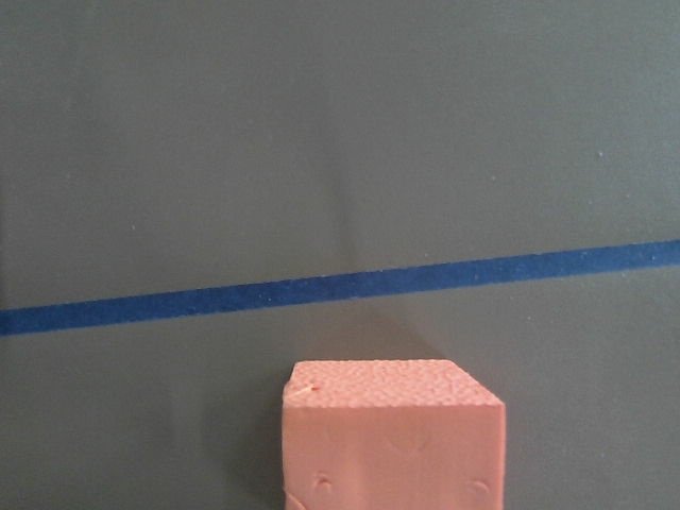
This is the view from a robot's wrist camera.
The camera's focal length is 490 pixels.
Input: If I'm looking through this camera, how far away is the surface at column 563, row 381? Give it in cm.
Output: I'd say 19.0 centimeters.
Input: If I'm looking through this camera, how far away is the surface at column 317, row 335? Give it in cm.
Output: I'd say 18.8 centimeters.
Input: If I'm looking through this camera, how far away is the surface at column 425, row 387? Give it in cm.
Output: I'd say 14.8 centimeters.
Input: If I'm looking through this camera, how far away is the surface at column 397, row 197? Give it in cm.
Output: I'd say 19.0 centimeters.
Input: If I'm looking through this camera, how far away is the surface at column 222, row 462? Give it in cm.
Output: I'd say 18.6 centimeters.
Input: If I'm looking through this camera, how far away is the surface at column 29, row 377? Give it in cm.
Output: I'd say 18.6 centimeters.
